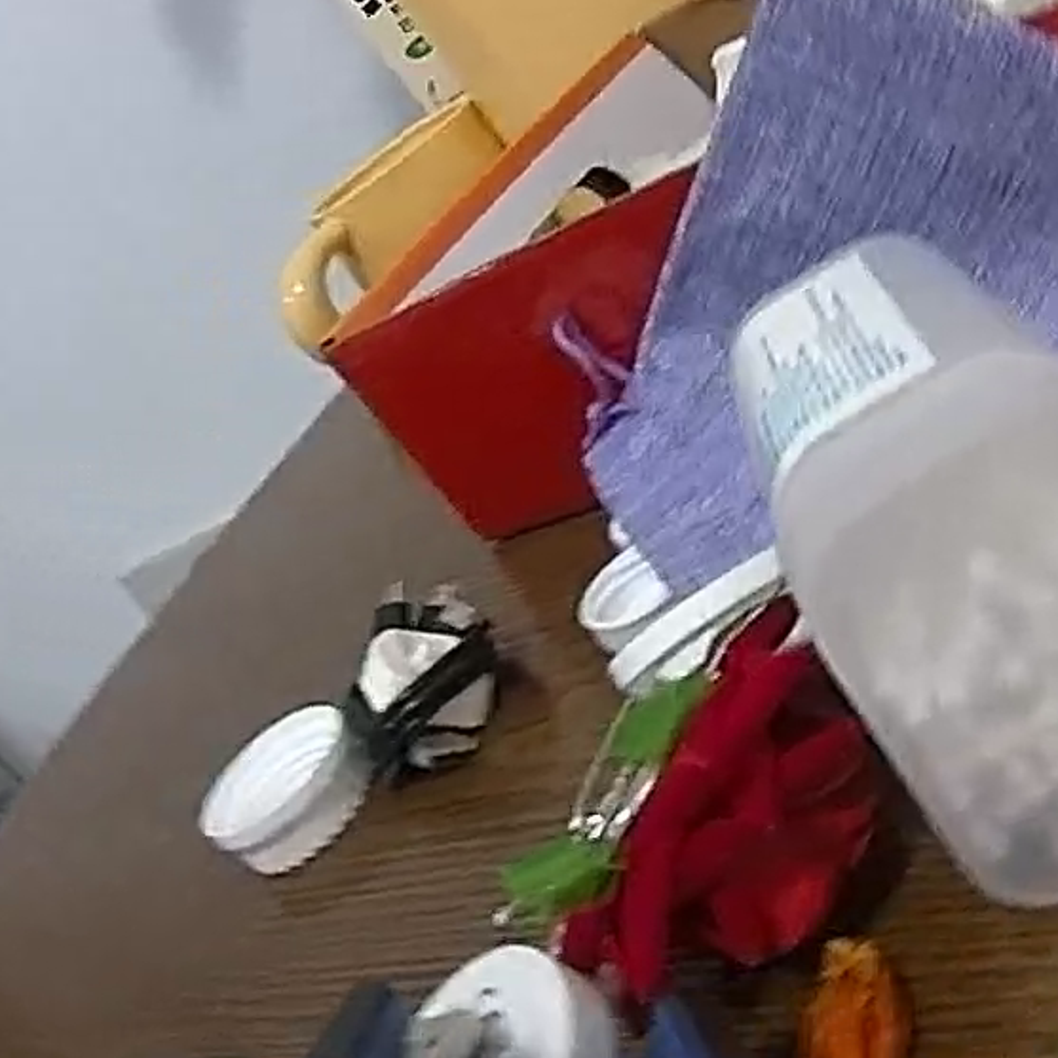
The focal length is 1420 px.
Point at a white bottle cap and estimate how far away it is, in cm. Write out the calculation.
Position in the image: (287, 794)
Edge pixels: (231, 853), (353, 731)
Size in pixels = √((353 - 231)² + (853 - 731)²) = 173 px
Real size ≈ 3.9 cm
Depth = focal length × real size / size in pixels = 1420 × 3.9 / 173 = 32.0 cm
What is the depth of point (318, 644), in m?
0.421
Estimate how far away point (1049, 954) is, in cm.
16.8
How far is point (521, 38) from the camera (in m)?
0.535
